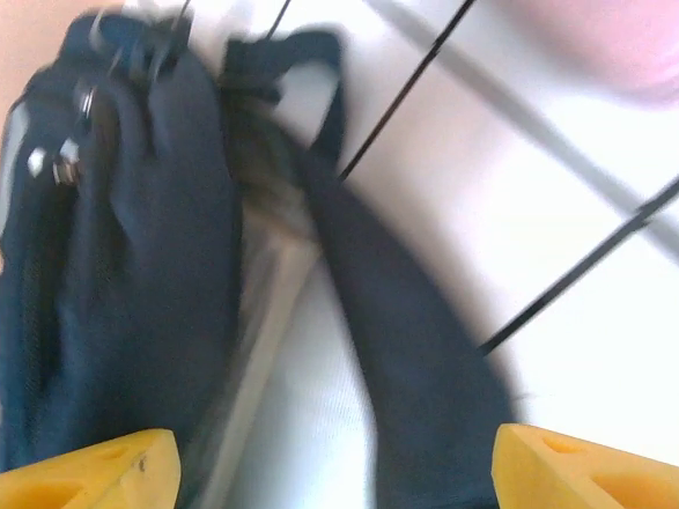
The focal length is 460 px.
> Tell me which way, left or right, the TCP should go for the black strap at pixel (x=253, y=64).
Left
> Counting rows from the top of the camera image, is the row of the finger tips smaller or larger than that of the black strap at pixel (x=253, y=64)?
Larger
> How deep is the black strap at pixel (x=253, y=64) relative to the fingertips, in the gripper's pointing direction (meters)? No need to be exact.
0.22 m
